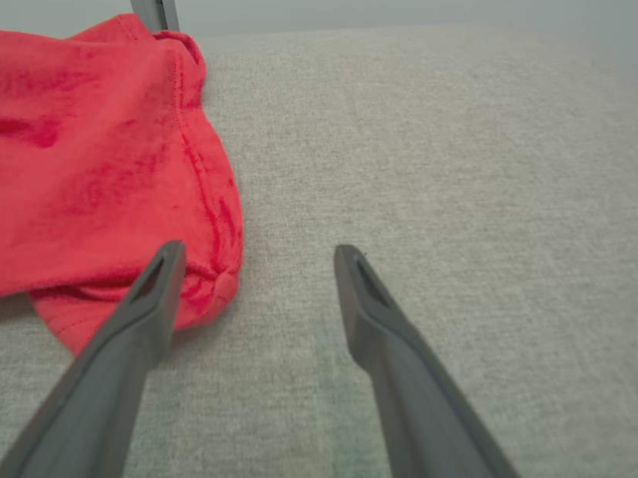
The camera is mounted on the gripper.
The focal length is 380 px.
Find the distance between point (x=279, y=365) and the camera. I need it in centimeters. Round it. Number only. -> 12
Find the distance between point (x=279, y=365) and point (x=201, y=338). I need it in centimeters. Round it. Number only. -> 3
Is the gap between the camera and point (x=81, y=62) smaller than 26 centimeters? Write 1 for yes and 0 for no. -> 1
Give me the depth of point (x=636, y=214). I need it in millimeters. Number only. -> 176
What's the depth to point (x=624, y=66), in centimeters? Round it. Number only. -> 28
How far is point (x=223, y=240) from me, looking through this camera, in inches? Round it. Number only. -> 5
